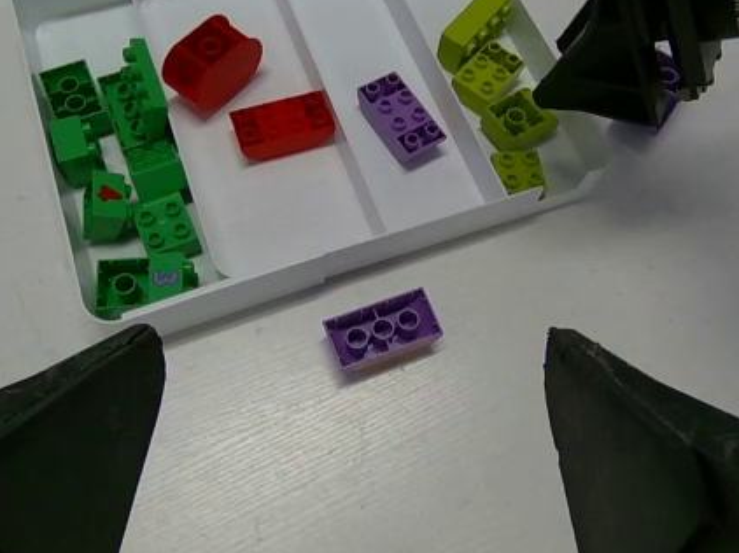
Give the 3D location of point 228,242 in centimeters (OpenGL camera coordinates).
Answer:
(-8.9, 2.2, -43.5)

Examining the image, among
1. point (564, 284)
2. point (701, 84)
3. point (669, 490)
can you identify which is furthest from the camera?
point (564, 284)

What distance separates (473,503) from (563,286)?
0.149 metres

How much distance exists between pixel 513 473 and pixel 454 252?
0.464 feet

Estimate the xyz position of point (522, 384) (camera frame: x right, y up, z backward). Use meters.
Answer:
(0.092, -0.065, -0.414)

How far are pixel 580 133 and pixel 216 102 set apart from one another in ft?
0.819

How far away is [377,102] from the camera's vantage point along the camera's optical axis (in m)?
0.463

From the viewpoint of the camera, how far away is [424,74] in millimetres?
496

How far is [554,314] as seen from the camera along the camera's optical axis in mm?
434

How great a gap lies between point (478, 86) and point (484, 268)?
131mm

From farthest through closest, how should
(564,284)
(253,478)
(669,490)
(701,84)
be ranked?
(564,284)
(253,478)
(701,84)
(669,490)

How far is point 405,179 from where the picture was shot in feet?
1.519

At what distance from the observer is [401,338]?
410 millimetres

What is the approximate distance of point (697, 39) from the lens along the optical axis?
0.323 metres

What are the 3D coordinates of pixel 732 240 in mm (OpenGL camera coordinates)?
(248, 25, -463)

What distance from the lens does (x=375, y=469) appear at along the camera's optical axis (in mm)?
390

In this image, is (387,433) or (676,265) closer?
(387,433)

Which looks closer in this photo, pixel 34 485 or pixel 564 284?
pixel 34 485

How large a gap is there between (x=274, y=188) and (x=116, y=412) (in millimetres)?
339

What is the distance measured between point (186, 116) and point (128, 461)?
0.377 m

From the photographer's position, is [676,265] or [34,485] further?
[676,265]

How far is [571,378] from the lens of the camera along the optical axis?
128 millimetres

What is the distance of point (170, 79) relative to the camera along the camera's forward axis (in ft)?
1.470
